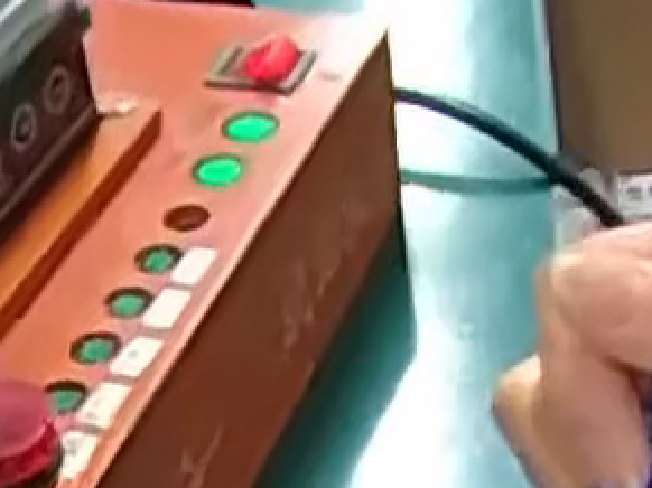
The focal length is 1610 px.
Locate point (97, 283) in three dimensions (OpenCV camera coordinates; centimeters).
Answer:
(-6.2, 1.1, 43.8)

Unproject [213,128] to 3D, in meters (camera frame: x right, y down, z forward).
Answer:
(-0.035, -0.036, 0.498)

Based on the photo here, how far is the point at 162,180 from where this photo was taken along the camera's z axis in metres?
0.48

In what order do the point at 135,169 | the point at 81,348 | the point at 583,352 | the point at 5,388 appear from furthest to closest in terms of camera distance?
the point at 135,169 → the point at 81,348 → the point at 5,388 → the point at 583,352

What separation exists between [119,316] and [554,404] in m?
0.16

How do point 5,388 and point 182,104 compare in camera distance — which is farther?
point 182,104

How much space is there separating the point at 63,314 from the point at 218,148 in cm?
9.2

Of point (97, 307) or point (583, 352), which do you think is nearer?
point (583, 352)

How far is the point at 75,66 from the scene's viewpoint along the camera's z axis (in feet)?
1.54

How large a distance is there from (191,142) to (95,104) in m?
0.03

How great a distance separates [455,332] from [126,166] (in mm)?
131

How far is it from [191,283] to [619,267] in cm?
17.4

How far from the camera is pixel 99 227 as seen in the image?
463 mm

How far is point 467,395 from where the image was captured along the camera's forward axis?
0.49 meters

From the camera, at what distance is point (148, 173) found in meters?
0.48

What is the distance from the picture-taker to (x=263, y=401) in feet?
1.56

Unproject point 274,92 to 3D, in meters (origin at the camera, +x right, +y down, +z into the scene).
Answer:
(-0.016, -0.048, 0.508)

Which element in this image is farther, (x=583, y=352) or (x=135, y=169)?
(x=135, y=169)

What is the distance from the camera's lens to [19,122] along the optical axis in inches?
17.03

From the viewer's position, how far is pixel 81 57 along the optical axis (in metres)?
0.47

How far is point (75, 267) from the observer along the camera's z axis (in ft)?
1.46

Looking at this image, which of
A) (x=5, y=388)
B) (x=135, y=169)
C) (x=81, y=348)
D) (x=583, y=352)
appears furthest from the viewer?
(x=135, y=169)

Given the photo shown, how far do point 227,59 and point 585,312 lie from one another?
0.26 m
